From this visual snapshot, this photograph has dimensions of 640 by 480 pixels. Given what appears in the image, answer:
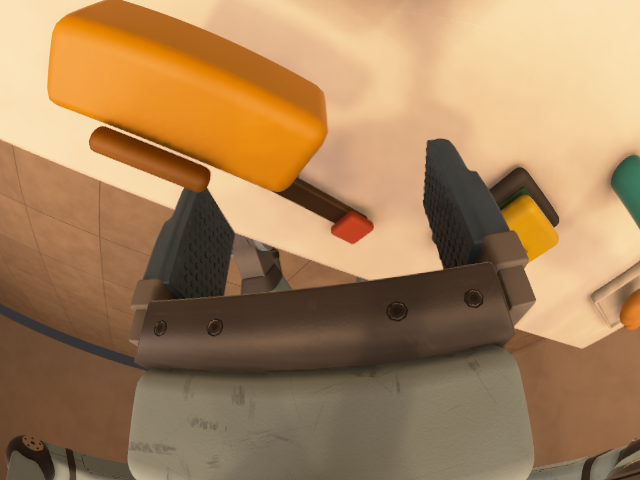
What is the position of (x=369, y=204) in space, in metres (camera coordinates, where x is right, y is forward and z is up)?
(0.040, 0.241, 0.029)

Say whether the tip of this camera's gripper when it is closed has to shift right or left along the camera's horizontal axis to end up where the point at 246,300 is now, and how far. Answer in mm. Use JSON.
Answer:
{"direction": "left", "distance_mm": 17}

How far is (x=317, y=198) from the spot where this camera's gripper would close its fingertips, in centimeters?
9.5

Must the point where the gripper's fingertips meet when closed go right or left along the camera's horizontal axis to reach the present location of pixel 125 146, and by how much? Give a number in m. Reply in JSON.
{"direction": "left", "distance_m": 0.053}

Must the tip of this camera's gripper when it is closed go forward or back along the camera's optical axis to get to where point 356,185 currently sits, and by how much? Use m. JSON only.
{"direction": "forward", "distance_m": 0.095}

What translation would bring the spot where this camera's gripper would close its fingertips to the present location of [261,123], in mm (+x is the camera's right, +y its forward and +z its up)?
(-14, -57, 9)

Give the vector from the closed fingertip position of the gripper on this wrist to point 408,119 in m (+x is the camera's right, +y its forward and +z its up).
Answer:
(0.059, 0.049, 0.057)

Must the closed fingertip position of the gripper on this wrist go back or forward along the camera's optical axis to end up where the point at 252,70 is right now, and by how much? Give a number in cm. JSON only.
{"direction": "back", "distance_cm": 5.7}

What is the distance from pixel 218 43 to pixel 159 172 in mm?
42

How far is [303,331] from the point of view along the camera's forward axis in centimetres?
6.3

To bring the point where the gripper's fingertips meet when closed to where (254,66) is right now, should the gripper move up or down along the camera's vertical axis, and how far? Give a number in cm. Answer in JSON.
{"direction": "up", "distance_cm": 2.8}

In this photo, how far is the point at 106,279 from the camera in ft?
6.084

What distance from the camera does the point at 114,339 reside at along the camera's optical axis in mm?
3046

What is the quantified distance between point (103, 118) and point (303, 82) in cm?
6.3

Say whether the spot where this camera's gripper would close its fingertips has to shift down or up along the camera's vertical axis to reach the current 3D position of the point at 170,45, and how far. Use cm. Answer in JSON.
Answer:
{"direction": "up", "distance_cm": 2.8}

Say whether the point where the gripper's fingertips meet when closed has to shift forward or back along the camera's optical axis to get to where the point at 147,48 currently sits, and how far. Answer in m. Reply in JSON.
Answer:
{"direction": "back", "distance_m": 0.075}

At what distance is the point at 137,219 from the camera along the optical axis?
1364 mm

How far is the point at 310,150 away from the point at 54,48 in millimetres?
82

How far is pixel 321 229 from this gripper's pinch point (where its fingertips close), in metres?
0.136

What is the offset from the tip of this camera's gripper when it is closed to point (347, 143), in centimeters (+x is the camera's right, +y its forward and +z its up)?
(1.9, 6.5, 4.4)
